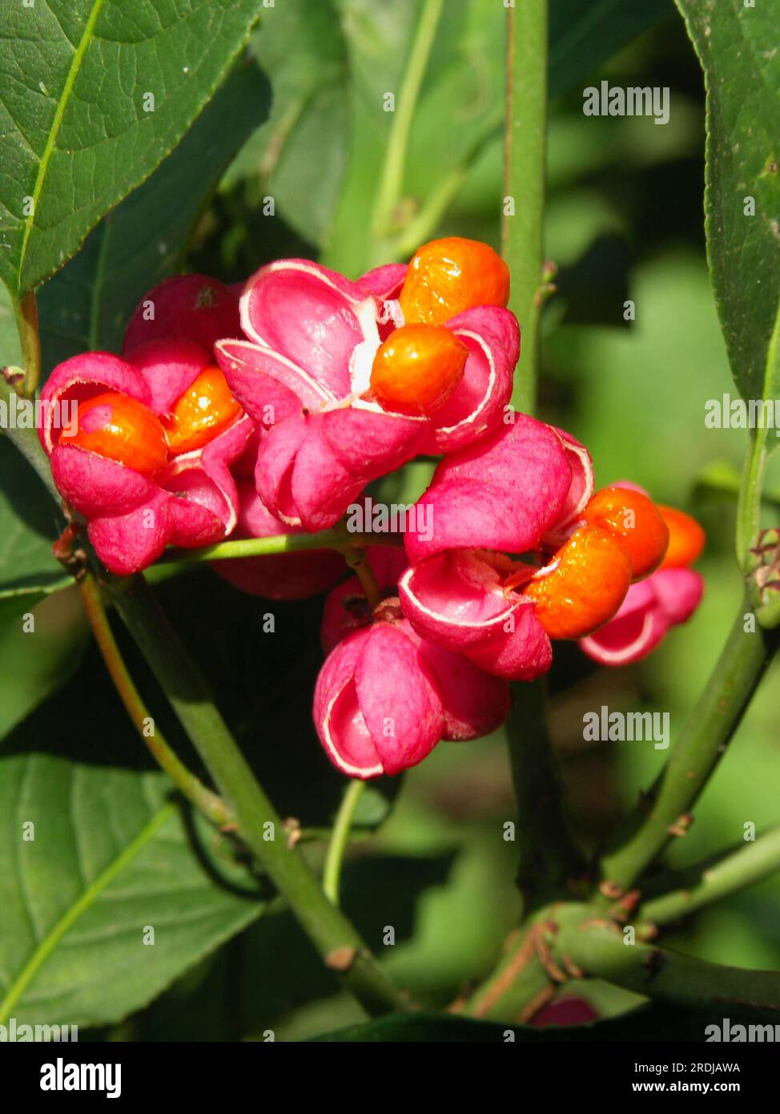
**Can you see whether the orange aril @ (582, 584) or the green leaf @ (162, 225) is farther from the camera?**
The green leaf.

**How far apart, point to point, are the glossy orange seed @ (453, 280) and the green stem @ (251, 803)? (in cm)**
3.9 centimeters.

